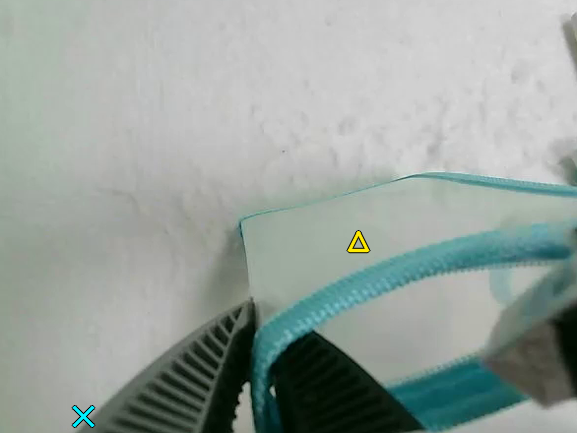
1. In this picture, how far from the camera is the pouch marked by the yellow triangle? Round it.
26cm
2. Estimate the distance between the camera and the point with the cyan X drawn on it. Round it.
29cm
